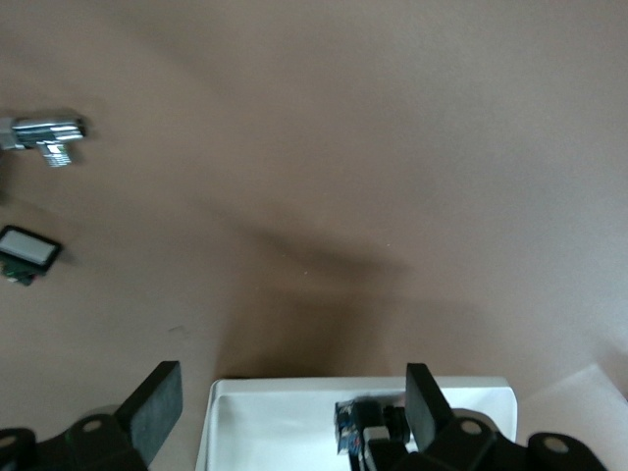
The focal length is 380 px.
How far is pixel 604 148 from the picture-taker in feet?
1.186

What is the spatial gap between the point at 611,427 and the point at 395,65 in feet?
2.944

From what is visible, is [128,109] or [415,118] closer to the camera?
[128,109]

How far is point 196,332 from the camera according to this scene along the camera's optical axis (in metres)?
0.479

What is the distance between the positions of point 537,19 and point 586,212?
0.225 metres

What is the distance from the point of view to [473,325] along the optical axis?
52.1 cm

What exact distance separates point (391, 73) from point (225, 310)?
0.318 metres

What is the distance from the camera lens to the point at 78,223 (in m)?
0.362

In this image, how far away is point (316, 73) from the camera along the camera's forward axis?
0.295 m

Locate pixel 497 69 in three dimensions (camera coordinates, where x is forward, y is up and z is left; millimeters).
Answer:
(305, 138, -146)

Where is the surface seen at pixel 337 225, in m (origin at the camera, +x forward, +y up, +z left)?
(0.392, 0.015, -0.020)

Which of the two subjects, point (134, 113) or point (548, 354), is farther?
point (548, 354)

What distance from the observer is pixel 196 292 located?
1.426 ft

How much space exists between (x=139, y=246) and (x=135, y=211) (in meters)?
0.044

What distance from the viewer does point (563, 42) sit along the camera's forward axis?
11.67 inches

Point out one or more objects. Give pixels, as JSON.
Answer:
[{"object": "drawer", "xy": [265, 422]}]

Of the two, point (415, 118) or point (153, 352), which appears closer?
point (415, 118)

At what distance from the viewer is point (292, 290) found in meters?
0.446
